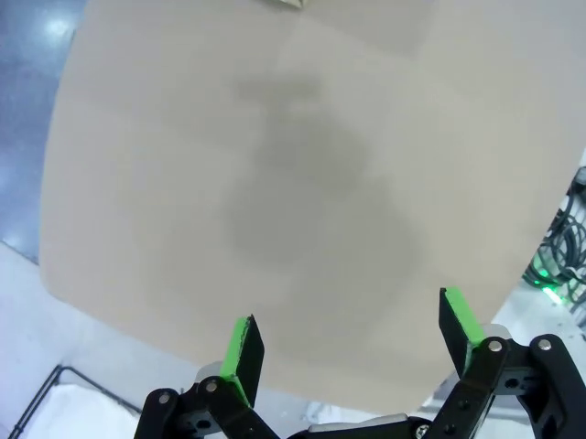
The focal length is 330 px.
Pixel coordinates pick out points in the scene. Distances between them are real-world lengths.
Q1. distance the spot at (200,208) and the spot at (360,111)
Reply in plain English.
A1. They're about 18.7 centimetres apart.

Q2. How far apart are the spot at (510,348) and the spot at (281,308) in real space, point to point? Reply in plain English.
A2. roughly 31.0 centimetres

Q3. Could you estimate how far the spot at (360,111) is from the camera? Reply in plain English.
A3. Its depth is about 29.6 centimetres.

